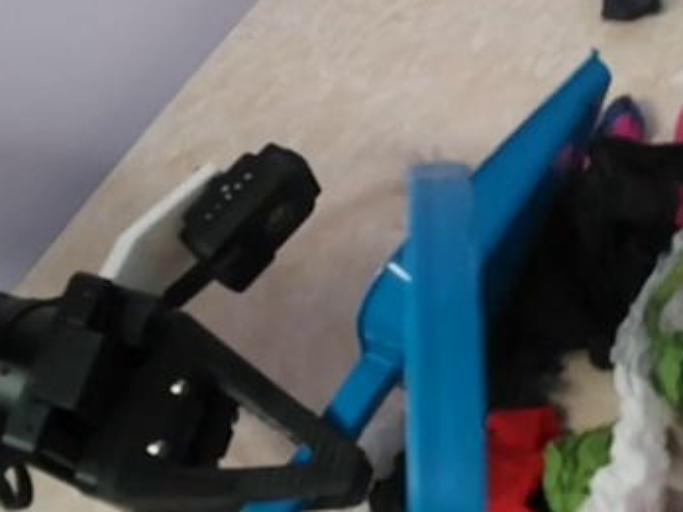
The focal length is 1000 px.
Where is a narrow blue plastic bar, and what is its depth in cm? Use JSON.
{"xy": [446, 263], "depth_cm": 13.1}
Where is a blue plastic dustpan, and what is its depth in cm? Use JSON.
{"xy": [511, 185], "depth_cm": 30.5}
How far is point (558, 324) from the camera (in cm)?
38.4
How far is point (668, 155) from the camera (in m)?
0.390
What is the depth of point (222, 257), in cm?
35.9
